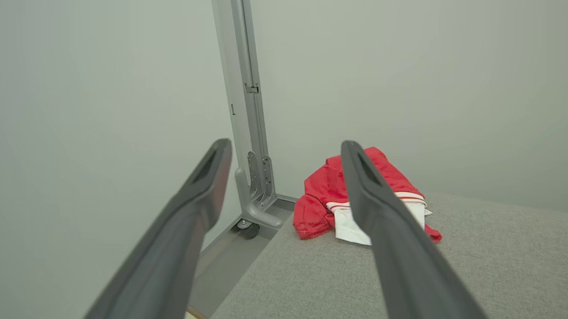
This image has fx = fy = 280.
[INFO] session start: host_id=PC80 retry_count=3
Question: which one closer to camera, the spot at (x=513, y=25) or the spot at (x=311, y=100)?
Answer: The spot at (x=513, y=25)

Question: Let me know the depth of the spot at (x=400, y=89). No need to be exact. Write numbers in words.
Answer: Seventy centimetres

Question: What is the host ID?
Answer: PC80

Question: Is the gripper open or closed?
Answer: The gripper is open, with a gap between its two fingers.

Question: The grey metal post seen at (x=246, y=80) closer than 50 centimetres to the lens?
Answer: Nope

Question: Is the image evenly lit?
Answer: Yes, the lighting is soft and fairly even.

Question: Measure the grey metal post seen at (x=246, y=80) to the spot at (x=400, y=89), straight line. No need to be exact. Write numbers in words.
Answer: Forty-seven centimetres

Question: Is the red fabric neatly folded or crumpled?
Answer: It is lying crumpled in a loose heap.

